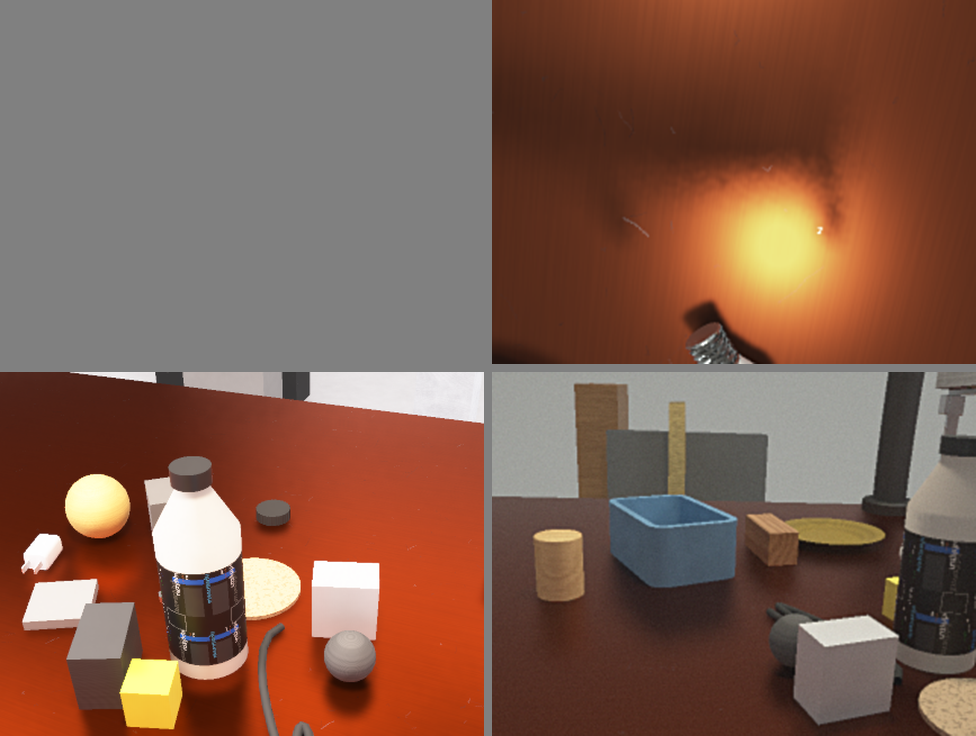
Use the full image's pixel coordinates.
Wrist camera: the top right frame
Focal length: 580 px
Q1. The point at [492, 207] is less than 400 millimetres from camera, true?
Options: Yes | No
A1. Yes

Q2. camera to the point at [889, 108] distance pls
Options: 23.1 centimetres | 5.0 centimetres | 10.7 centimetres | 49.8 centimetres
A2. 23.1 centimetres

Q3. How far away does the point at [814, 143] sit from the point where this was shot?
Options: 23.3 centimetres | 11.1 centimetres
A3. 23.3 centimetres

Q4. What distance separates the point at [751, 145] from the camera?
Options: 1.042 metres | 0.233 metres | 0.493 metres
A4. 0.233 metres

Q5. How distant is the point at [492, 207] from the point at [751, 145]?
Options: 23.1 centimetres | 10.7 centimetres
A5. 10.7 centimetres

